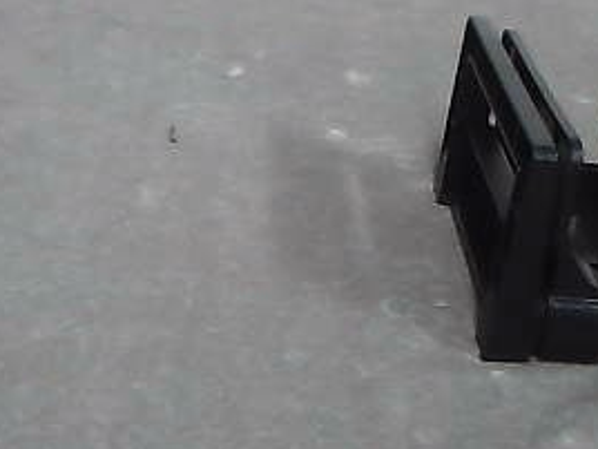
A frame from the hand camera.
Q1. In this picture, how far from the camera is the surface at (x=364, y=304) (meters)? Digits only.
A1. 0.364

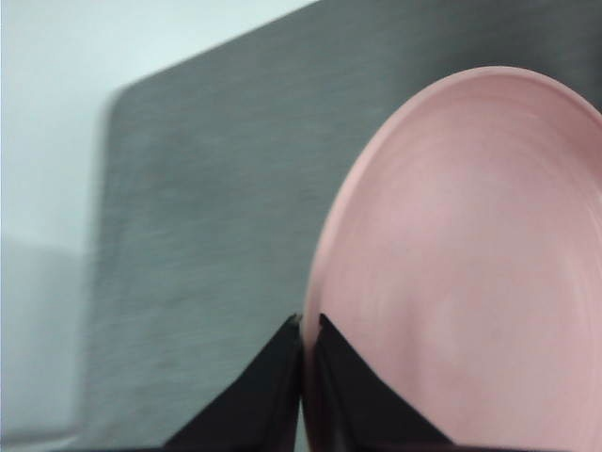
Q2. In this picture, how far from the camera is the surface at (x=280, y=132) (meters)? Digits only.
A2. 0.571

